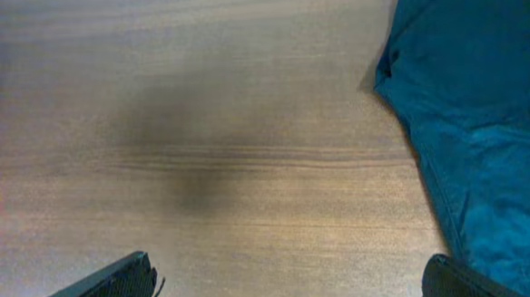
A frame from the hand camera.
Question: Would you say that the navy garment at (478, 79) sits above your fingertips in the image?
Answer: Yes.

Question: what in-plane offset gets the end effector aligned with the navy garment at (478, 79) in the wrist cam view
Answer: Jog 24.0 cm to the right and 1.1 cm up.

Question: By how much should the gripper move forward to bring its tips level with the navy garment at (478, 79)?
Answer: I'd say 31.0 cm.

